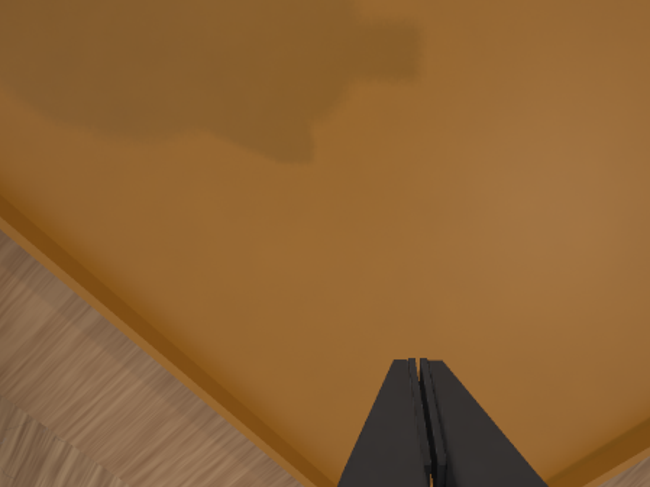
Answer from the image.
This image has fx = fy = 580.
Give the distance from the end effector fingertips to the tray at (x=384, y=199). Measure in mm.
82
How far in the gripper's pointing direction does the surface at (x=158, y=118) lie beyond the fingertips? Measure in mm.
81
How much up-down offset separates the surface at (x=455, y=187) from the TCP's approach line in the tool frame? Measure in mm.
up: 18
